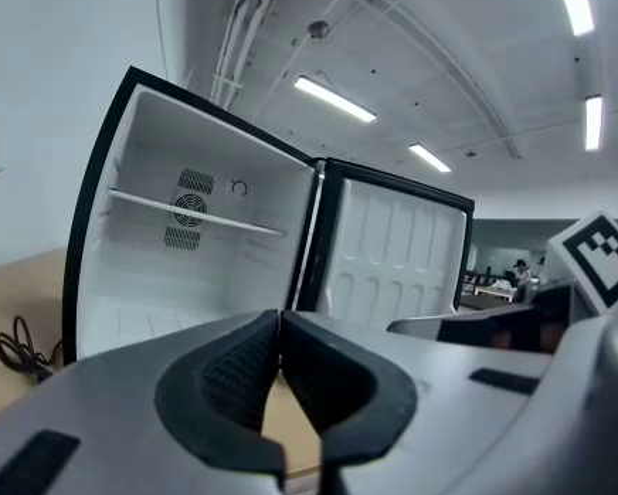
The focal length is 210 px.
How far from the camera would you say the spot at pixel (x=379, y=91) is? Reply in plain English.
From the viewpoint of this photo, the spot at pixel (x=379, y=91) is 298.2 centimeters away.

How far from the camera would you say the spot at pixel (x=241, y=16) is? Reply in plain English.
From the viewpoint of this photo, the spot at pixel (x=241, y=16) is 112.7 centimeters away.

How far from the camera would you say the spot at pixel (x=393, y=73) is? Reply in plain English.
From the viewpoint of this photo, the spot at pixel (x=393, y=73) is 249.4 centimeters away.

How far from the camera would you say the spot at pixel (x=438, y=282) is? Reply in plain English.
From the viewpoint of this photo, the spot at pixel (x=438, y=282) is 50.0 centimeters away.

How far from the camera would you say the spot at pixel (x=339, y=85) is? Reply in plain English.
From the viewpoint of this photo, the spot at pixel (x=339, y=85) is 300.6 centimeters away.

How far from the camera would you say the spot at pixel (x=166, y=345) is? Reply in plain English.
From the viewpoint of this photo, the spot at pixel (x=166, y=345) is 6.7 centimeters away.

